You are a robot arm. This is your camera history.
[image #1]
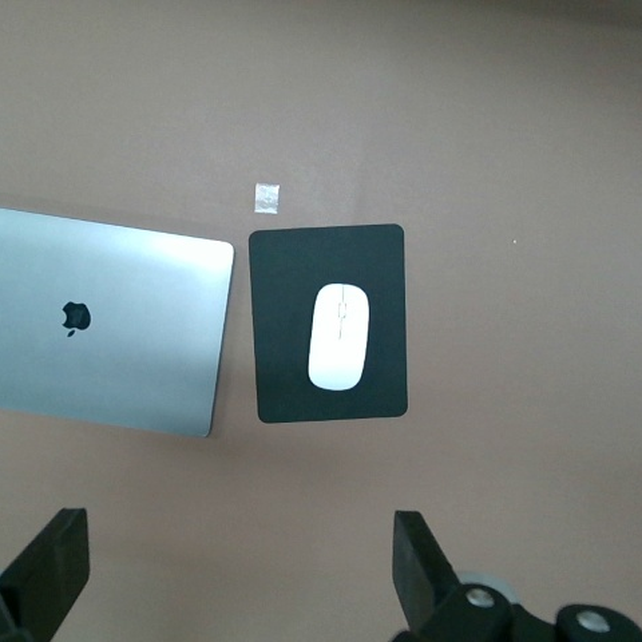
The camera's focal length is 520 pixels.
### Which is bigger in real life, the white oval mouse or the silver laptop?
The silver laptop

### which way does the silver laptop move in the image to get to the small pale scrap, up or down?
Up

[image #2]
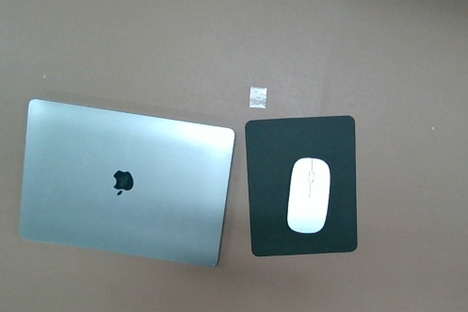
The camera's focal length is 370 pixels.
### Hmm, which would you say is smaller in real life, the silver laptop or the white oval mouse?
The white oval mouse

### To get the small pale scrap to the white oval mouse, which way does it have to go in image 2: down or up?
Down

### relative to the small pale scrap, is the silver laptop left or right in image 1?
Left

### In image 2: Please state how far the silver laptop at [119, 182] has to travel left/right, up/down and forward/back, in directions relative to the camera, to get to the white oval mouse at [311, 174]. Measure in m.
Right: 0.286 m, up: 0.011 m, forward: 0.010 m

